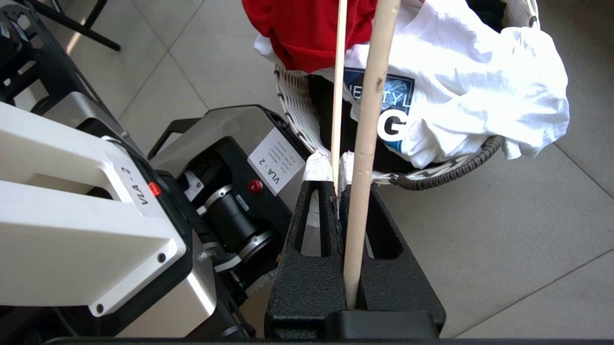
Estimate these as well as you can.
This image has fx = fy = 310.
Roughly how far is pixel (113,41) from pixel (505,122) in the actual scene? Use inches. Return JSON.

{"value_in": 54.3}

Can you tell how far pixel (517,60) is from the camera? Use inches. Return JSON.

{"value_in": 13.7}

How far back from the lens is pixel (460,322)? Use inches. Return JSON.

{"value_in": 27.6}

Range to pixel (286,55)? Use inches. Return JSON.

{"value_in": 17.8}

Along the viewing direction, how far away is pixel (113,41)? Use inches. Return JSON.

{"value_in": 47.6}

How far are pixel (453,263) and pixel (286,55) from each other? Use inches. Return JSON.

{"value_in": 22.8}

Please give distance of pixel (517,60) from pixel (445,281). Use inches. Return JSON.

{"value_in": 20.9}

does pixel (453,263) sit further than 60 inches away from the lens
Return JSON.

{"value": false}

